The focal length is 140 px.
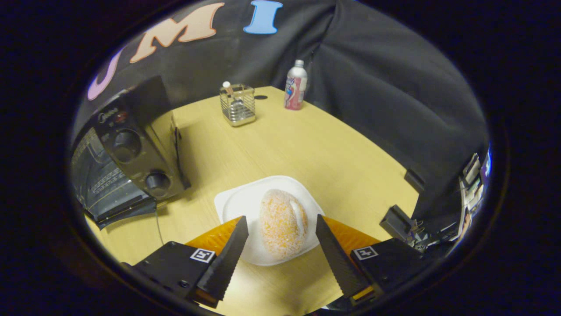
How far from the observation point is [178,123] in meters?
0.341

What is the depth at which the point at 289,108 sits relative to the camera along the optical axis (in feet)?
1.510

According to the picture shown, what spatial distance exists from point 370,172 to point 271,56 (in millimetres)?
687

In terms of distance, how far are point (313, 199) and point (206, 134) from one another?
293 millimetres

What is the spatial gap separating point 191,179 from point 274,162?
0.539 feet

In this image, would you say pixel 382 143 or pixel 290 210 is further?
pixel 382 143

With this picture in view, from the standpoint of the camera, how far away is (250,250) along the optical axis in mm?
151

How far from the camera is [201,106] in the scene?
42.9 centimetres

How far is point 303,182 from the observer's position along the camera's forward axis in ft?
0.850

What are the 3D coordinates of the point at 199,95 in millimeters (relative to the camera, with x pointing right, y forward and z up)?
(-360, 469, 331)

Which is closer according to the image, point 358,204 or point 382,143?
point 358,204

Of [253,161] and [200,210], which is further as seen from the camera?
[253,161]

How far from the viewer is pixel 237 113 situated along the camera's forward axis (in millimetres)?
332

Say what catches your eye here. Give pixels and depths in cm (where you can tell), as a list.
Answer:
- toaster oven (127, 153)
- small bottle (296, 85): 38.7 cm
- white plate (239, 204): 20.0 cm
- sugared doughnut (282, 221): 14.5 cm
- table (280, 145): 32.5 cm
- wire holder (238, 105)

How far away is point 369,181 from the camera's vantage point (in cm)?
27.8

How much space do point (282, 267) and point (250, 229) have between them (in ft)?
0.255

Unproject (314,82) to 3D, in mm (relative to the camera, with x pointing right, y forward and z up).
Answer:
(191, 731, 570)

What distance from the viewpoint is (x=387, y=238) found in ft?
0.576
